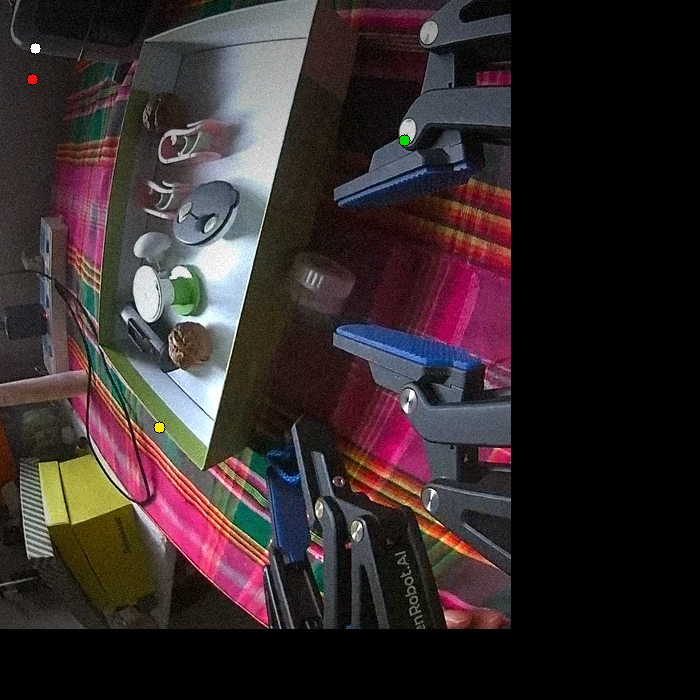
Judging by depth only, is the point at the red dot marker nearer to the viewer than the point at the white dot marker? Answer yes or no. no
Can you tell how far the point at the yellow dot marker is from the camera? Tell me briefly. 0.288 meters, roughly.
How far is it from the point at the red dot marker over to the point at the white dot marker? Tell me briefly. About 0.337 meters.
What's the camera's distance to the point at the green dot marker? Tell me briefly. Looks like 0.072 meters.
